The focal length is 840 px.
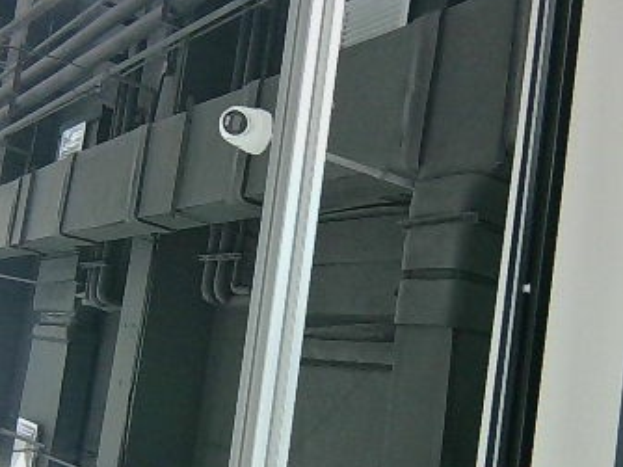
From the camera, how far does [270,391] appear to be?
1.043 metres

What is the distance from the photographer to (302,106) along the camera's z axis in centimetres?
112.5

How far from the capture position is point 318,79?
3.736 ft

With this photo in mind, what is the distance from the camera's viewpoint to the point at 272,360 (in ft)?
3.481

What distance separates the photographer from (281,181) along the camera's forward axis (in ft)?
3.631

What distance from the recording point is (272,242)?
107.0 centimetres
